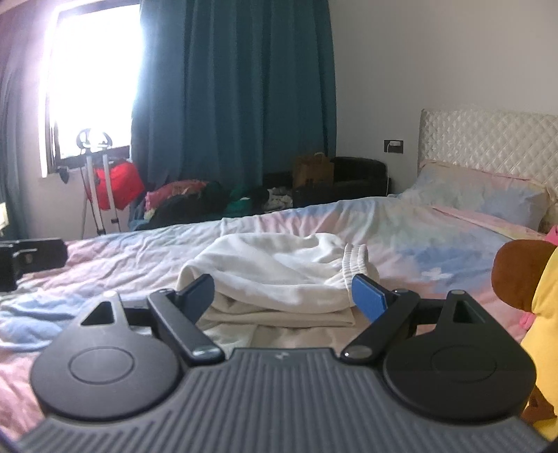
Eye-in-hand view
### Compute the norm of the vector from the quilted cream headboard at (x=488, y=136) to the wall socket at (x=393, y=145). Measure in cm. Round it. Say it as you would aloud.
Sixty-eight centimetres.

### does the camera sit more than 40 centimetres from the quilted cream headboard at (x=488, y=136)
Yep.

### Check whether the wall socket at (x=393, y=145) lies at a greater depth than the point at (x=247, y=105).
Nope.

